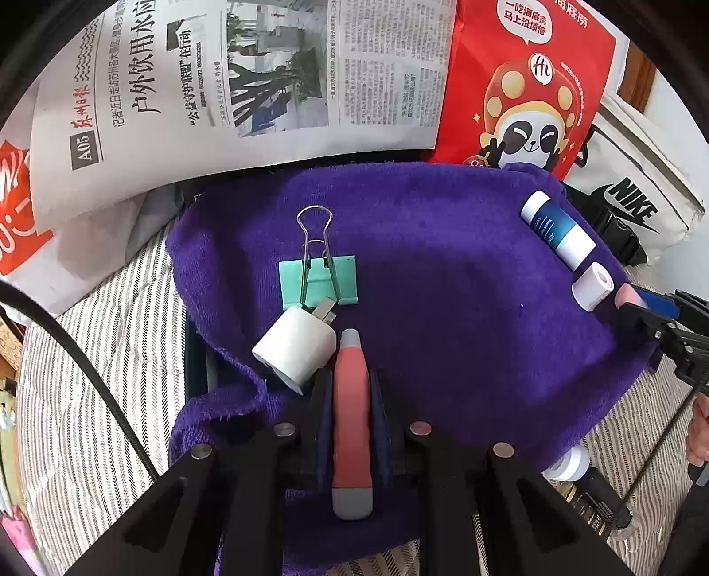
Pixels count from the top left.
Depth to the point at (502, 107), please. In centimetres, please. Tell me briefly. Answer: Maybe 16.0 cm.
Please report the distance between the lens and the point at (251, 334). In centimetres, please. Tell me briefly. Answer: 13.3 cm.
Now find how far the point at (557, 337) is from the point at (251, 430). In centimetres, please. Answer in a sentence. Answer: It's about 19.5 cm.
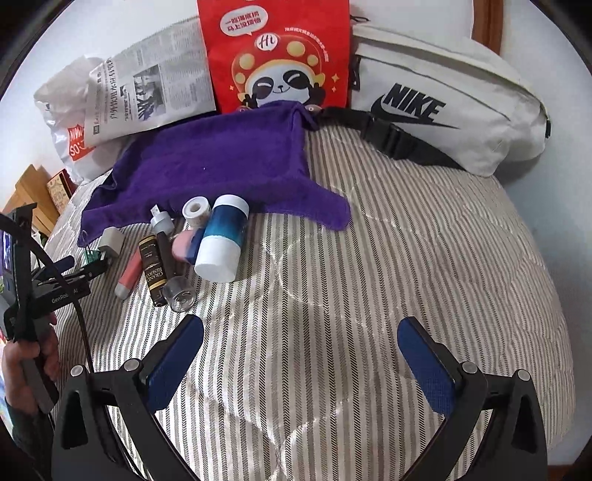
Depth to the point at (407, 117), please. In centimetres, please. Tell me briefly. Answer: Maybe 26.5 cm.
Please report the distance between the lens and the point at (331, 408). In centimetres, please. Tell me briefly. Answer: 12.8 cm.
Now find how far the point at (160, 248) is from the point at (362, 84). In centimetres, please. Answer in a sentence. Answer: It's about 36.7 cm.
